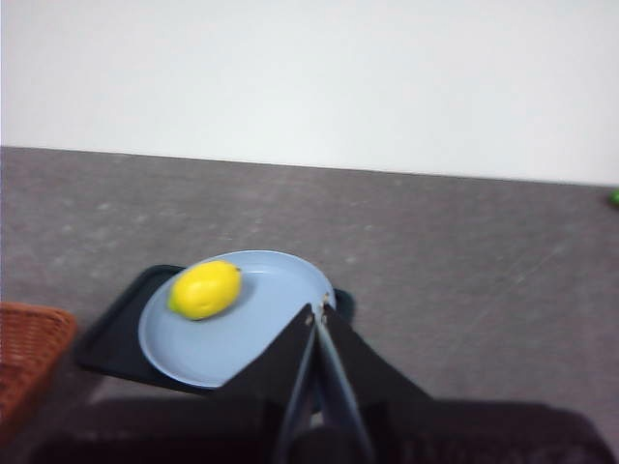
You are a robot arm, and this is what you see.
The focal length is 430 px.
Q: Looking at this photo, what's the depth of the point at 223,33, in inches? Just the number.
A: 28.4
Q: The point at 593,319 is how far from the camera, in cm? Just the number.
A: 48.2
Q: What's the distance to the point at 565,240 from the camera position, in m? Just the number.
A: 0.609
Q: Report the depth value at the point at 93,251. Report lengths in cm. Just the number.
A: 60.1
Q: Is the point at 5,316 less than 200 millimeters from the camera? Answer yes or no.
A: No
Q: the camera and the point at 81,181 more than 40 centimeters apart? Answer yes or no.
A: Yes
